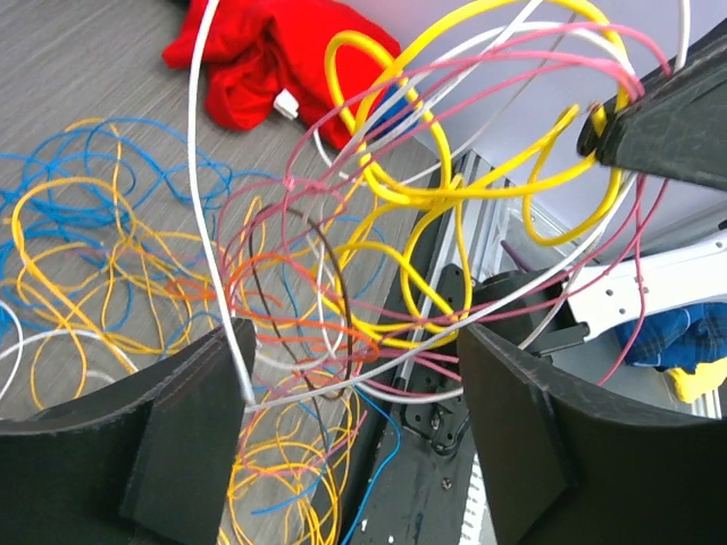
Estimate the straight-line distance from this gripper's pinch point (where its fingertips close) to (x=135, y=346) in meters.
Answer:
0.241

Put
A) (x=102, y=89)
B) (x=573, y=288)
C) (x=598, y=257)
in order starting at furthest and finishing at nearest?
(x=598, y=257) → (x=102, y=89) → (x=573, y=288)

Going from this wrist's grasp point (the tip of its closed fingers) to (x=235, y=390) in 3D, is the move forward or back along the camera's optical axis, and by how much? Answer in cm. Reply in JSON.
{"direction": "back", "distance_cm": 3.0}

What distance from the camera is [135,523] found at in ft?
0.230

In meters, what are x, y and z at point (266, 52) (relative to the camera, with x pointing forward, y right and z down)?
(0.426, -0.094, -0.213)

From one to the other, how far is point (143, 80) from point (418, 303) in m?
0.352

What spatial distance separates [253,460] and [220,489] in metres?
0.249

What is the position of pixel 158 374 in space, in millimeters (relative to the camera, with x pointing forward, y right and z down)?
(93, -43, 21)

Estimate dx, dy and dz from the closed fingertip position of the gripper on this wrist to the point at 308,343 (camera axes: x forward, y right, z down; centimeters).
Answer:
(24.7, -4.7, 4.3)

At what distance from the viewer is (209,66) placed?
0.436m

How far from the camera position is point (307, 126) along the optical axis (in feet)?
1.631

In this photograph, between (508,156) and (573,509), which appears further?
(508,156)

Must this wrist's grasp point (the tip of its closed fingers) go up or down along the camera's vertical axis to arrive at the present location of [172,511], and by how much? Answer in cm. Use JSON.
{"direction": "down", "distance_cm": 2.5}

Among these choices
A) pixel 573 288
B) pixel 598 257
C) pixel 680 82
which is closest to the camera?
pixel 680 82

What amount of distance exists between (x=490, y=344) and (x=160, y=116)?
402mm

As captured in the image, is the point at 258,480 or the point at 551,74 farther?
the point at 551,74

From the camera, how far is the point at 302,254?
0.427 m

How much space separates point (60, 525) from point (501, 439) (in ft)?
0.262

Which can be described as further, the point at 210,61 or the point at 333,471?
the point at 210,61

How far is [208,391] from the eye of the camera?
98mm

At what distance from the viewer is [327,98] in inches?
17.96

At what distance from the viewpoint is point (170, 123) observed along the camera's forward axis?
410 mm

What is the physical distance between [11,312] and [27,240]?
0.056 m

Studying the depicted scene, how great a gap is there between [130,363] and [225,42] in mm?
296

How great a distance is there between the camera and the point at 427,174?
56.7 cm

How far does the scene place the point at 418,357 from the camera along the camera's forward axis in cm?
45.1

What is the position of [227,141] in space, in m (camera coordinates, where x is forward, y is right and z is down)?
(0.435, -0.134, -0.131)
